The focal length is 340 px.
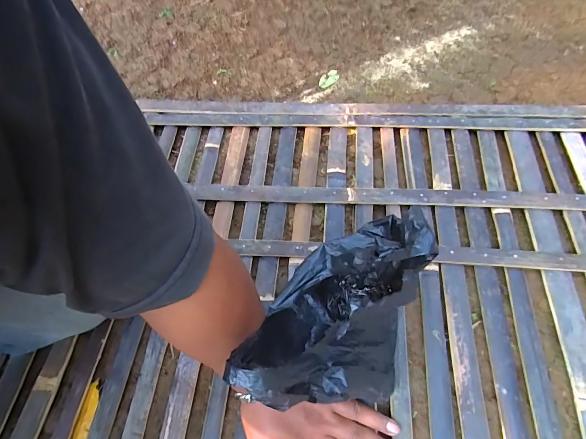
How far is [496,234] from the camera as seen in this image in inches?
19.61

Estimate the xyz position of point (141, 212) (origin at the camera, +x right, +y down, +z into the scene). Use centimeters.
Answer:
(-8.2, -0.4, 18.4)

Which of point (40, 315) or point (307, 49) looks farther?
point (307, 49)

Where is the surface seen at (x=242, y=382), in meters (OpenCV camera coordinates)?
(-0.036, 0.117, 0.244)

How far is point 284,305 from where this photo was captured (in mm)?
347

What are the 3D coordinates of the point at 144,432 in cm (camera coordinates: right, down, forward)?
(-18.2, 26.1, 41.6)

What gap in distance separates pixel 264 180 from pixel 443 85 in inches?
15.61

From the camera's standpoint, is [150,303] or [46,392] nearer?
[150,303]

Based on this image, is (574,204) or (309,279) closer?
(309,279)

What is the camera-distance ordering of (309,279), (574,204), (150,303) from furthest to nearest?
(574,204), (309,279), (150,303)

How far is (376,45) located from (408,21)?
3.93 inches

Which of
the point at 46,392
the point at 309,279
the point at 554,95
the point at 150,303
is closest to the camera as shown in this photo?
the point at 150,303

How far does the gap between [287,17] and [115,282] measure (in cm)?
83.5

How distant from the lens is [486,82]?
2.122ft

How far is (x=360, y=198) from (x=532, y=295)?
0.264m

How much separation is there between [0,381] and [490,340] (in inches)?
25.31

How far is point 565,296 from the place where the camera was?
1.433 feet

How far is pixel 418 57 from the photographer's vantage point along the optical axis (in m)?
0.706

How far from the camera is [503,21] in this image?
75.4 centimetres

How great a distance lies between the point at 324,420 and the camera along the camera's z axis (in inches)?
14.95

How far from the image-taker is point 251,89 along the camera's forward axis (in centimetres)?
69.5

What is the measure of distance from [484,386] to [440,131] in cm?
39.2

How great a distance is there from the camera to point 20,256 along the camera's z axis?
0.158 meters
